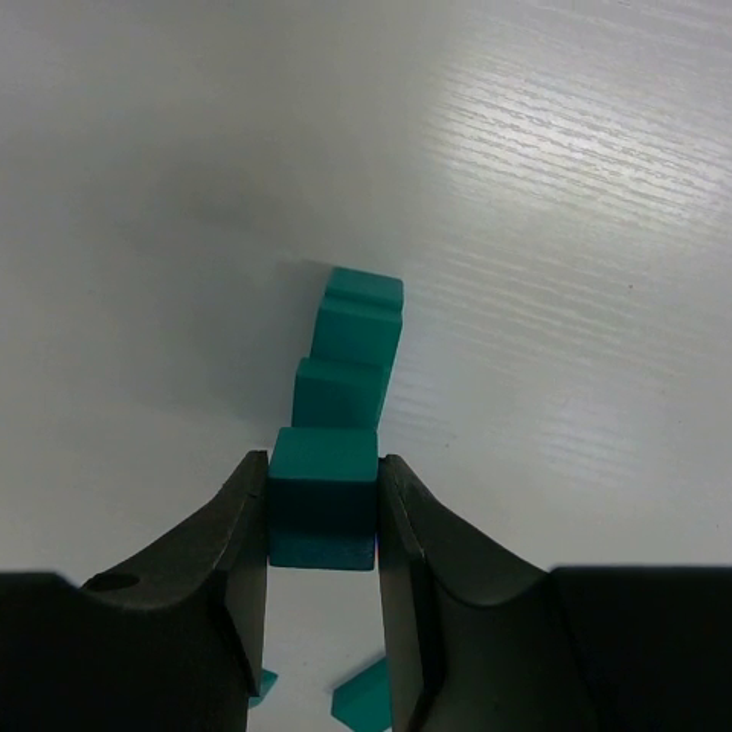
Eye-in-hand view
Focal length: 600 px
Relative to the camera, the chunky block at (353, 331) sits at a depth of 18cm.
